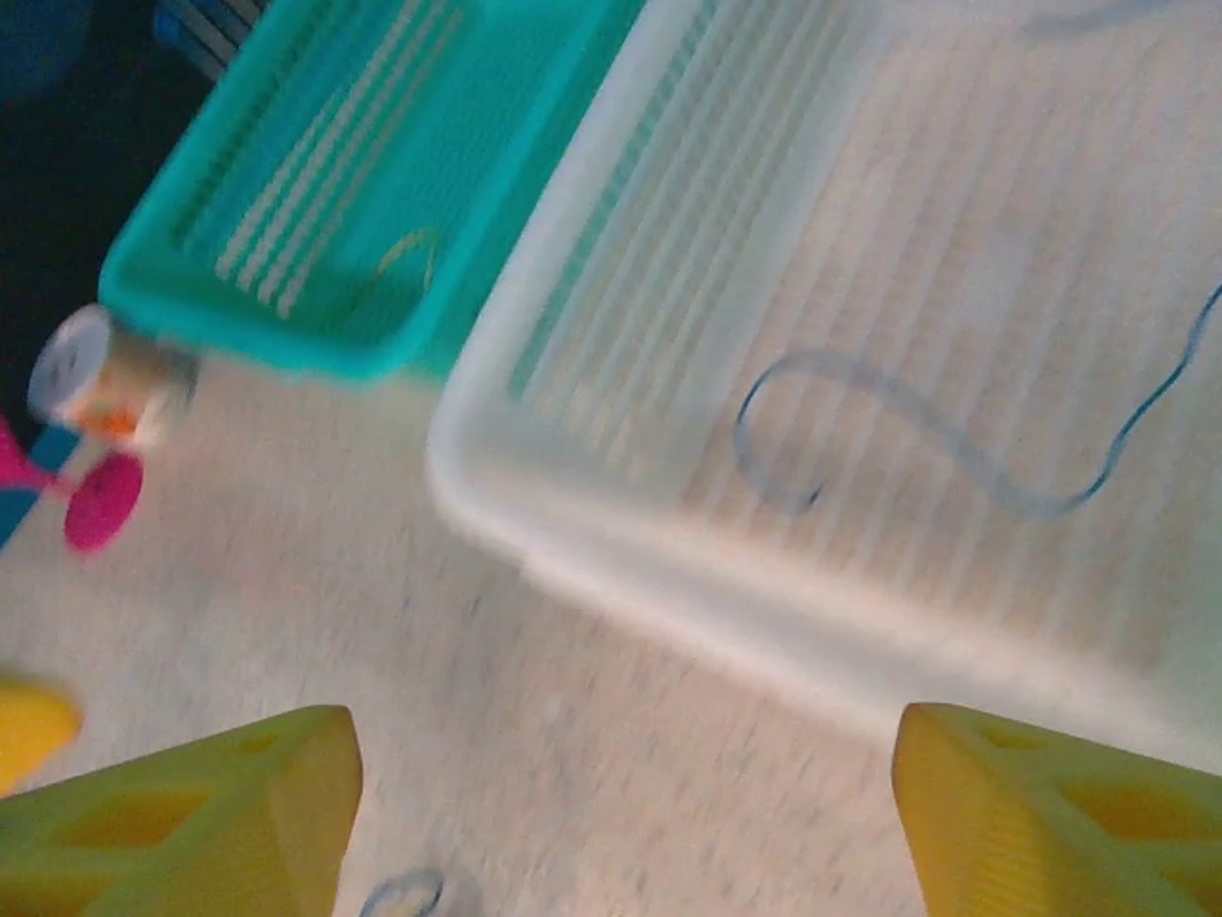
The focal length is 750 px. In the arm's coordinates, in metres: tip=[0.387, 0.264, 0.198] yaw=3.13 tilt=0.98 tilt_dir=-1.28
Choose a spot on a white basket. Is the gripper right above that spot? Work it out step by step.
White basket: pixel (965, 195)
Going straight down, the gripper lands at: (852, 800)
Gap right in the picture ≈ 0.079 m
Gap up in the picture ≈ 0.225 m
Picture right, in the arm's axes = (cos(yaw), sin(yaw)) = (cos(3.13), sin(3.13)) = (-1.000, 0.012)
Picture up, in the arm's axes = (-sin(yaw), cos(yaw)) = (-0.012, -1.000)
Move = gap right * picture right + gap up * picture up = 0.079 * (-1.000, 0.012) + 0.225 * (-0.012, -1.000) = (-0.082, -0.224) m
Goal = tip + move = (0.387, 0.264) + (-0.082, -0.224) = (0.305, 0.040) m
Distance to move = sqrt((-0.082)^2 + (-0.224)^2) = 0.239 m
Lined up (within 0.02 m)? 0.239 >= 0.02, so no
